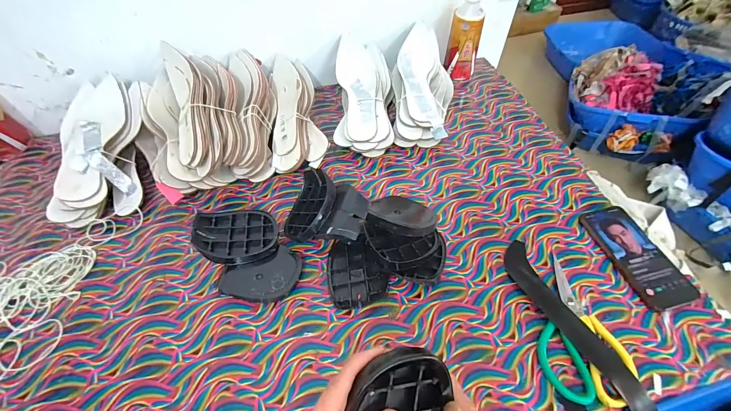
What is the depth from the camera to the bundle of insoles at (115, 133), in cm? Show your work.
Edges: (119, 79), (54, 222)
Real span across the line of sight ≈ 28.4 cm
Span in the image = sqrt((119 - 54)^2 + (222 - 79)^2) = 157 px
Focal length ≈ 320 px
Depth = focal length * real span / span in the image = 320 * 28.4 / 157 = 57.9 cm
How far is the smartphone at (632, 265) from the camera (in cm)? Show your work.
Edges: (590, 211), (679, 305)
Real span across the line of sight ≈ 19.1 cm
Span in the image = sqrt((679 - 590)^2 + (305 - 211)^2) = 129 px
Depth = focal length * real span / span in the image = 320 * 19.1 / 129 = 47.4 cm
